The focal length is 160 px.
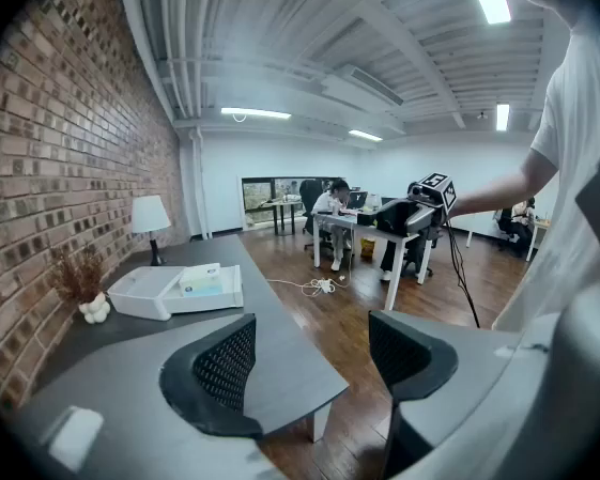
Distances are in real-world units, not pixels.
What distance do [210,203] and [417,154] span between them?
548.4 centimetres

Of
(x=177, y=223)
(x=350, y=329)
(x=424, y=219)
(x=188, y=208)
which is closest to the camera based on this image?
(x=424, y=219)

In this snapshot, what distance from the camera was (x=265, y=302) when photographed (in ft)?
1.589

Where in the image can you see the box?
(145, 293)

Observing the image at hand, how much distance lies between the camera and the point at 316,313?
53.36 inches

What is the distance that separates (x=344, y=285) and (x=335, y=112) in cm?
363.6

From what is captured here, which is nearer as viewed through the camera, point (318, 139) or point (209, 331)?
point (209, 331)

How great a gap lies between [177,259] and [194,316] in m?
0.561

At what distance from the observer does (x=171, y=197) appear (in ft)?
7.127

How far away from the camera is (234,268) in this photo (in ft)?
1.927

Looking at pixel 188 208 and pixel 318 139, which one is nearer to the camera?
pixel 188 208

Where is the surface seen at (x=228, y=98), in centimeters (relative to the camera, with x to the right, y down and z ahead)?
(-140.5, -267.0, 231.3)

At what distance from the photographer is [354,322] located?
122.3cm

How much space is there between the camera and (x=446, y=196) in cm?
27.4

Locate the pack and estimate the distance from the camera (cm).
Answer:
(204, 278), 45.9 cm

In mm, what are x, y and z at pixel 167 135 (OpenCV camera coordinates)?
(-2149, -1638, 1874)

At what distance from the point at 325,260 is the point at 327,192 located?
974 mm

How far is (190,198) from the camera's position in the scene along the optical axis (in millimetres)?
3307

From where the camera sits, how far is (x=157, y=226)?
650 millimetres
